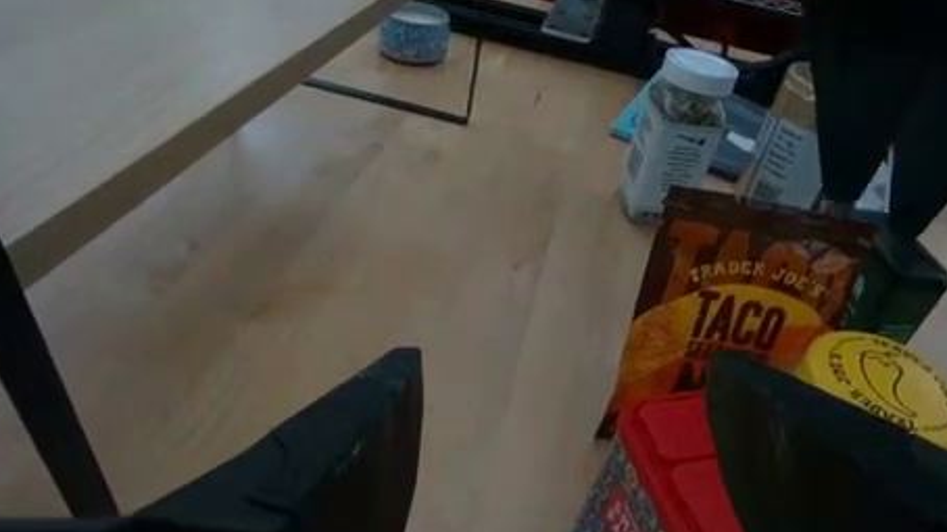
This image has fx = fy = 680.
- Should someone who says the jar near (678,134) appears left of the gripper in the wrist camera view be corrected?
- Yes.
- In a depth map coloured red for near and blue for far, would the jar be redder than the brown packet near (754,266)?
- No.
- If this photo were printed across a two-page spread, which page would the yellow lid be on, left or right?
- Right.
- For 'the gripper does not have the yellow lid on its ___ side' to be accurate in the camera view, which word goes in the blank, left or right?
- Left.
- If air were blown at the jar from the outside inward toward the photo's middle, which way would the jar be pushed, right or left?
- Left.
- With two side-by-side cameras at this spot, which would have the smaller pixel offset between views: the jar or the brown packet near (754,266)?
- The jar.
